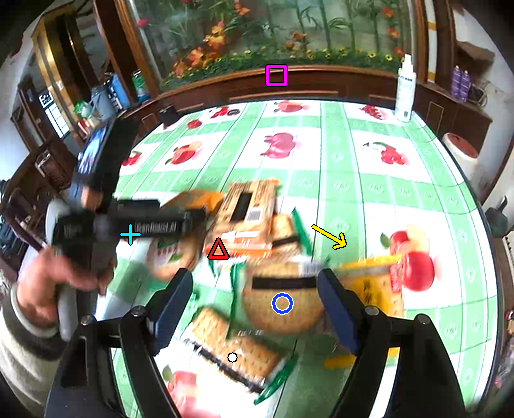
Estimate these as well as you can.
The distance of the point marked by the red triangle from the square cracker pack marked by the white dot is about 4.0 inches.
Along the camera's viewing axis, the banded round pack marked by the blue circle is 6.1 inches out.
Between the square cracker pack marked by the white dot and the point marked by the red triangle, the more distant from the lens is the point marked by the red triangle.
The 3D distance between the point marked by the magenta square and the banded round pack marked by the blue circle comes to 44.8 inches.
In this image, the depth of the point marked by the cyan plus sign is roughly 5.1 inches.
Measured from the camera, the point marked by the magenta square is 35.0 inches away.
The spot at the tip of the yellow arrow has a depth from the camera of 7.9 inches.
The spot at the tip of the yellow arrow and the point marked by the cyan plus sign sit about 8.1 inches from each other.
